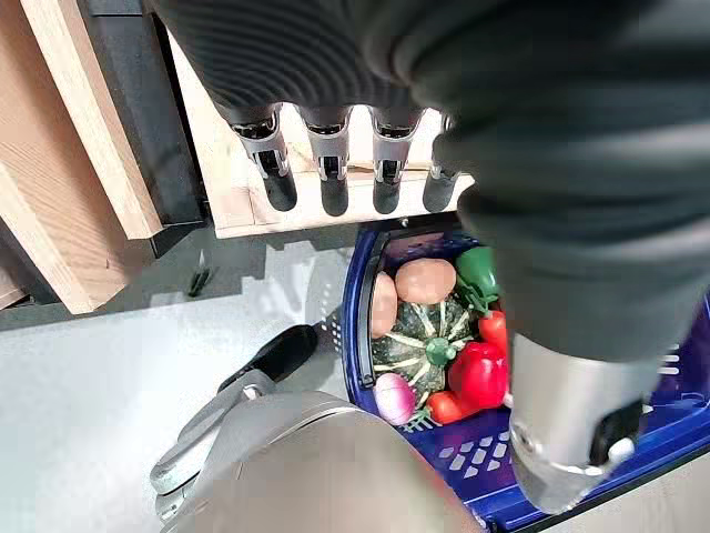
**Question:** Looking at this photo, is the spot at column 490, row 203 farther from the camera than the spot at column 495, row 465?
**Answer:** Nope

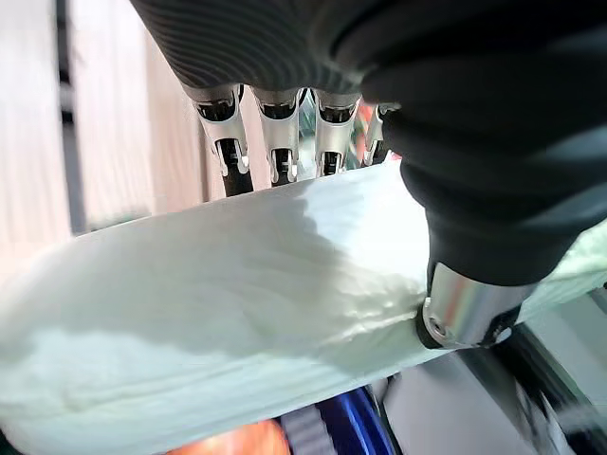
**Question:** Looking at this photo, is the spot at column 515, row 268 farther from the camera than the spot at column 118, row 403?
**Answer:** Nope

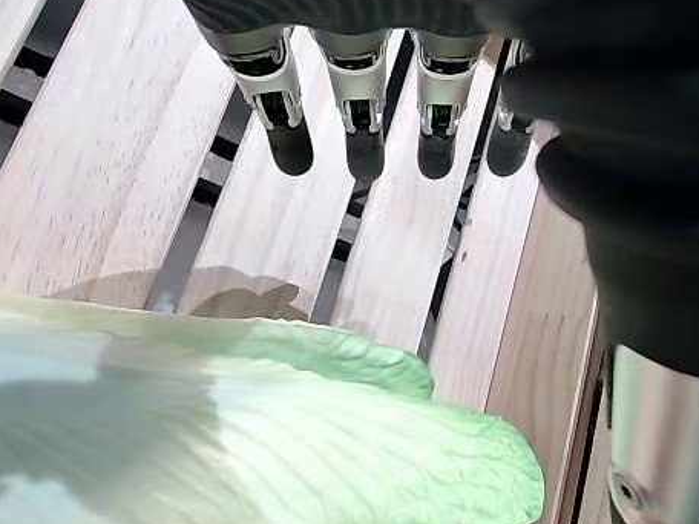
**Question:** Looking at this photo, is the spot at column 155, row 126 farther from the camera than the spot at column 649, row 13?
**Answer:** Yep

